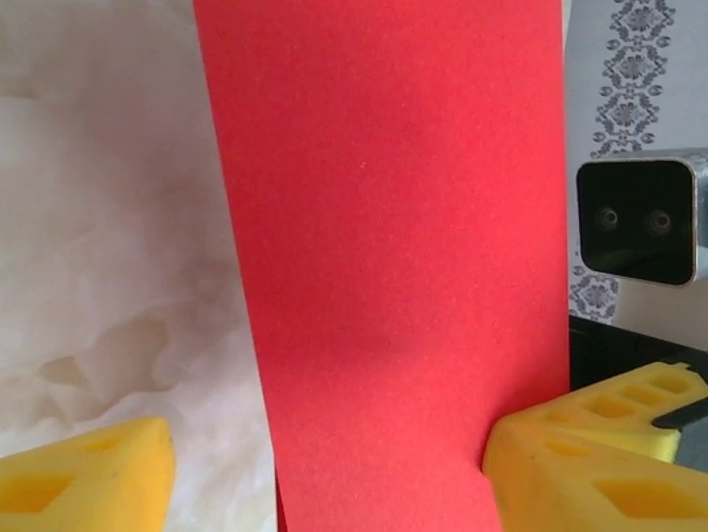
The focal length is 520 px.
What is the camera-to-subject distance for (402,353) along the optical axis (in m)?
0.089

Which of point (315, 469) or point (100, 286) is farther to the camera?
point (100, 286)

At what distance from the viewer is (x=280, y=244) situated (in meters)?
0.076

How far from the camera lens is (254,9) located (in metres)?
0.067

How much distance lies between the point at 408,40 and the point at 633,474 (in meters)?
0.070

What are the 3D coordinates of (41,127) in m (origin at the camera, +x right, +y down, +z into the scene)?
(-0.074, -0.033, 0.117)

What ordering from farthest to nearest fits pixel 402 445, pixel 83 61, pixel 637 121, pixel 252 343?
pixel 637 121 → pixel 252 343 → pixel 83 61 → pixel 402 445

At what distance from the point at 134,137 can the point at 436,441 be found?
11.0cm

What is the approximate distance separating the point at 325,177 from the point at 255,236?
0.045ft

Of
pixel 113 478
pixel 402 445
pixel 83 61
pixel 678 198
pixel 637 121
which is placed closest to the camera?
pixel 113 478

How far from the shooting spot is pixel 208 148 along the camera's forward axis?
163mm

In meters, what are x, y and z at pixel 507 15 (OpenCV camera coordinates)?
(0.025, -0.041, 0.084)

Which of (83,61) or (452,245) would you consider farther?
(83,61)

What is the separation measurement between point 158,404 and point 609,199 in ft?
0.523

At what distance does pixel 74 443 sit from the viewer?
3.07 inches

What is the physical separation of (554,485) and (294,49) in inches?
2.73

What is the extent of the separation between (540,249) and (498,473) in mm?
41

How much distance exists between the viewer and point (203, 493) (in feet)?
0.616

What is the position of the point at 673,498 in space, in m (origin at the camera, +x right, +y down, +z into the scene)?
(0.042, 0.031, 0.070)

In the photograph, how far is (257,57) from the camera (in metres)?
0.069

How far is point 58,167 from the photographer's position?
122 mm

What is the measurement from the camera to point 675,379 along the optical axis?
12.2cm

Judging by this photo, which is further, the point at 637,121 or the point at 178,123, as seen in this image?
the point at 637,121
